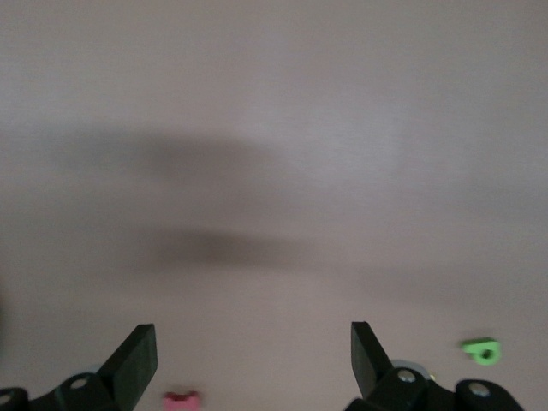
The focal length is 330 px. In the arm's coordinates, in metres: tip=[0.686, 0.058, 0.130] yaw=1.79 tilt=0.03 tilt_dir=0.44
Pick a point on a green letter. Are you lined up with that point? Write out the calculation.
Green letter: at (483, 349)
Where the gripper would land: (261, 252)
Gap right in the picture: about 0.210 m
Gap up in the picture: about -0.100 m
Picture right, in the arm's axes = (cos(yaw), sin(yaw)) = (cos(1.79), sin(1.79)) = (-0.217, 0.976)
Picture up, in the arm's axes = (-sin(yaw), cos(yaw)) = (-0.976, -0.217)
Move = gap right * picture right + gap up * picture up = 0.210 * (-0.217, 0.976) + (-0.100) * (-0.976, -0.217) = (0.052, 0.227) m
Goal = tip + move = (0.686, 0.058) + (0.052, 0.227) = (0.738, 0.285) m
Distance to move = sqrt(0.052^2 + 0.227^2) = 0.233 m
Lined up (within 0.02 m)? 0.233 >= 0.02, so no
